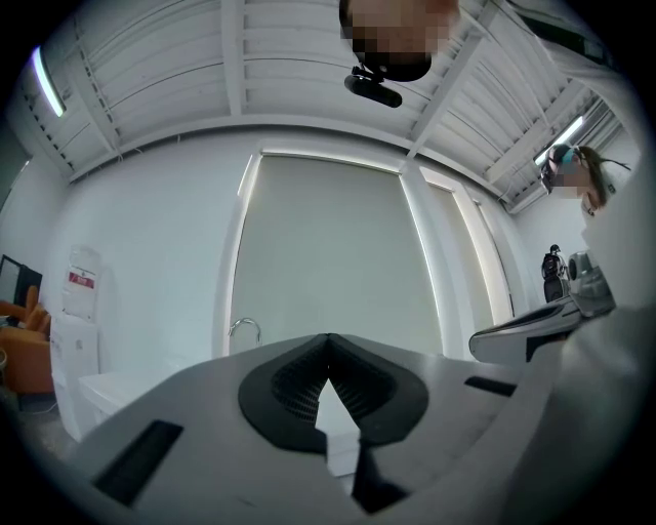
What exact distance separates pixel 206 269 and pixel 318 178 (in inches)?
44.68

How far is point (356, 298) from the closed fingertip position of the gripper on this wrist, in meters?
0.916

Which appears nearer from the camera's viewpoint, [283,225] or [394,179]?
[283,225]

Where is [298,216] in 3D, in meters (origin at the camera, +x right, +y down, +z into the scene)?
(-0.217, -0.332, 1.123)

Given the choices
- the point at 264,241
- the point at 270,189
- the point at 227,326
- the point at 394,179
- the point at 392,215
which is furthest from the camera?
the point at 394,179

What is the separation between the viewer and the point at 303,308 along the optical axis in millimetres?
909

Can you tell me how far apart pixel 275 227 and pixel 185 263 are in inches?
24.41

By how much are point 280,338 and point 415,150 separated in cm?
219.7

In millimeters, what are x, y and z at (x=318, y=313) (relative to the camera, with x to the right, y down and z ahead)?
(-58, 319, 914)

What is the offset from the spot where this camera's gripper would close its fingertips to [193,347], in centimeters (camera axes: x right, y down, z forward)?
(-67.4, 37.4, 45.3)

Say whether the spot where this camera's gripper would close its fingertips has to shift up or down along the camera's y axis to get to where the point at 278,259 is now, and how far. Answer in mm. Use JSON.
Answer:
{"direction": "up", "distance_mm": 61}

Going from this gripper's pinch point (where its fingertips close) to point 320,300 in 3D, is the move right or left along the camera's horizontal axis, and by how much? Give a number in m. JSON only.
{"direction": "left", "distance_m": 0.055}

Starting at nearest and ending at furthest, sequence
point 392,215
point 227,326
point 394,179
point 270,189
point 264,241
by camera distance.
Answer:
point 227,326 < point 264,241 < point 270,189 < point 392,215 < point 394,179

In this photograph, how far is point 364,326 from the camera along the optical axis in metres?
0.933

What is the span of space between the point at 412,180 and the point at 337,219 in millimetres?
992

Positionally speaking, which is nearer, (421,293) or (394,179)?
(421,293)

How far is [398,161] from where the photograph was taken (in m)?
1.449

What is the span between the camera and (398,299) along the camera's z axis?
1.040 metres

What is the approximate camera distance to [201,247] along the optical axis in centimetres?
74.0

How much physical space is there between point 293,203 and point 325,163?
0.627 metres

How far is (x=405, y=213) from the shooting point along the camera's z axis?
4.457 ft

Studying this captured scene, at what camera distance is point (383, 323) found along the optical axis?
96.2 centimetres

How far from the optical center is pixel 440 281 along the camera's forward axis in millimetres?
1097

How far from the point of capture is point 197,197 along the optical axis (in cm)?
84.0

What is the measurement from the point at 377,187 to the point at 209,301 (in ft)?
5.341

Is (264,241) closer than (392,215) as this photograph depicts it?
Yes

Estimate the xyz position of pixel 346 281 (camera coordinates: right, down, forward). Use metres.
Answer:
(0.127, 0.136, 1.017)
